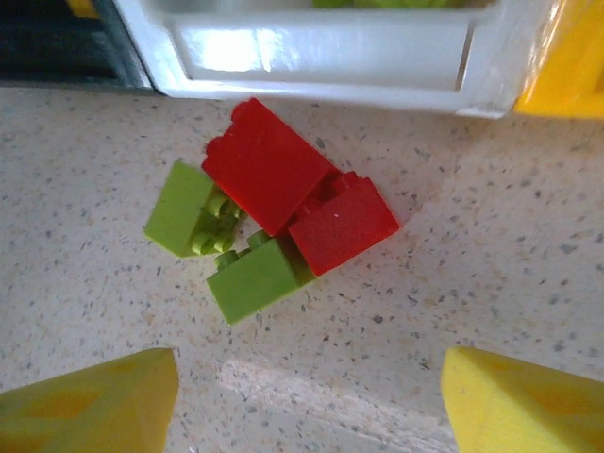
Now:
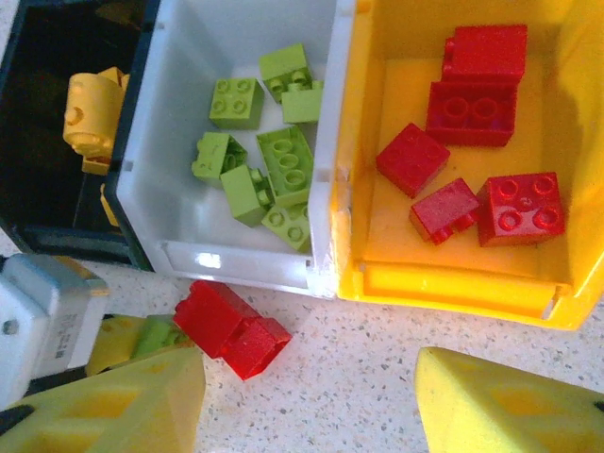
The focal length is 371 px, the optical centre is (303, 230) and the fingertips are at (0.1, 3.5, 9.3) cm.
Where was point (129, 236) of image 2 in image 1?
[109, 15]
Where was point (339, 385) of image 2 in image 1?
[478, 279]
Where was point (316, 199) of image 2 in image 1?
out of view
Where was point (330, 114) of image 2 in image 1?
out of view
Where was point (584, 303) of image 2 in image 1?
out of view
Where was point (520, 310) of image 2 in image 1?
out of view
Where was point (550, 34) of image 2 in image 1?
out of view
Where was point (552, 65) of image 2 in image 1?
out of view
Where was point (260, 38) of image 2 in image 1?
out of view
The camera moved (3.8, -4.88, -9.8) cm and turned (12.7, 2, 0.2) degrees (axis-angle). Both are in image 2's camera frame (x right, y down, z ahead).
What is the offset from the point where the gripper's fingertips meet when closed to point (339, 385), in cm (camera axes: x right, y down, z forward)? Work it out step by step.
Same point in image 1: (478, 279)
Lens distortion: small
With the camera's turn undone = (478, 279) rotated by (-12.7, -2, -0.2) degrees = (472, 364)
Disparity in x = 472 - 339 = 133 px
Pixels from centre = 472 - 303 = 169 px
Depth = (focal length * move right - pixels from centre * move ahead) / disparity = (371 * 3.8 - 169 * (-9.8)) / 133 = (1409.8 - (-1656.2)) / 133 = 3066 / 133 = 23.1 cm
Right of the camera = (x - centre x) * depth / focal length = (339 - 303) * 23.1 / 371 = 2.2 cm
Down from the camera = (y - centre y) * depth / focal length = (385 - 230) * 23.1 / 371 = 9.7 cm
Offset = (right, down, depth) - fingertips = (2.2, 9.7, 23.1) - (0.1, 3.5, 9.3) = (2.1, 6.2, 13.8) cm
Is that point where the fingertips would close? no
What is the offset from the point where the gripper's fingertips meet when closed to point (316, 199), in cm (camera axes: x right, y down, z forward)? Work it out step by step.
Same point in image 1: out of view, so can't triangulate
Depth: about 17.3 cm
Right of the camera = (x - centre x) * depth / focal length = (316 - 303) * 17.3 / 371 = 0.6 cm
Down from the camera = (y - centre y) * depth / focal length = (199 - 230) * 17.3 / 371 = -1.4 cm
Offset = (right, down, depth) - fingertips = (0.6, -1.4, 17.3) - (0.1, 3.5, 9.3) = (0.5, -4.9, 8.0) cm
Is that point where the fingertips would close? no
